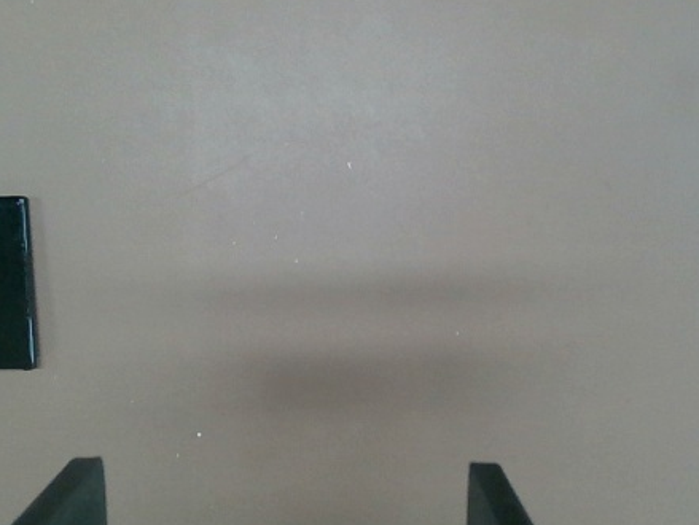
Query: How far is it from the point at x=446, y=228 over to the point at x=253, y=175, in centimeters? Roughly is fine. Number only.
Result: 18
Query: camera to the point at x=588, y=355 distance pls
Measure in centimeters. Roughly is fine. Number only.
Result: 58
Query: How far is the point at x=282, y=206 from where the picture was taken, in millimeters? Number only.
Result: 550
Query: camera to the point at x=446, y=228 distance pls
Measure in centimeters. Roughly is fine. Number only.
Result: 56
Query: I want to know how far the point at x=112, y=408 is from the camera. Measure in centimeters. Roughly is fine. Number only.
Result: 57
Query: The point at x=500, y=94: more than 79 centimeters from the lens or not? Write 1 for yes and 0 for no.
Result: 0
